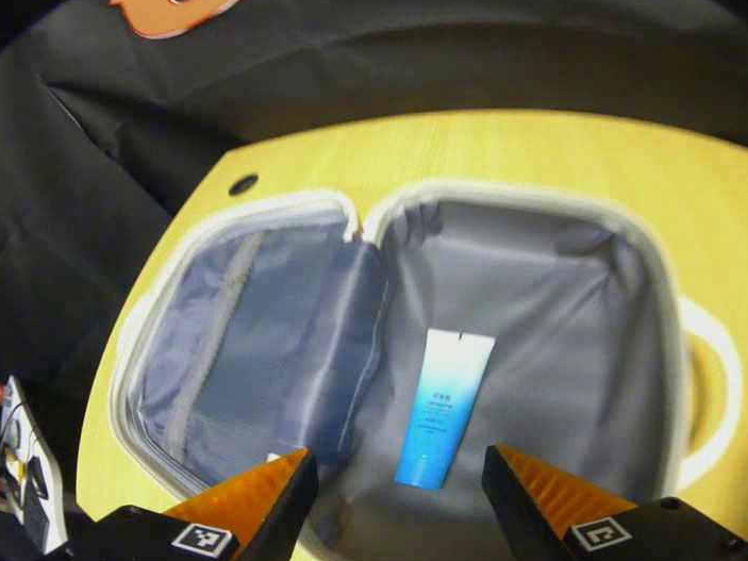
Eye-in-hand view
At which pixel can you see the small suitcase, and how far away, in centimeters?
Answer: (640, 279), 19 centimetres
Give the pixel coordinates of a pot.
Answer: Not visible.
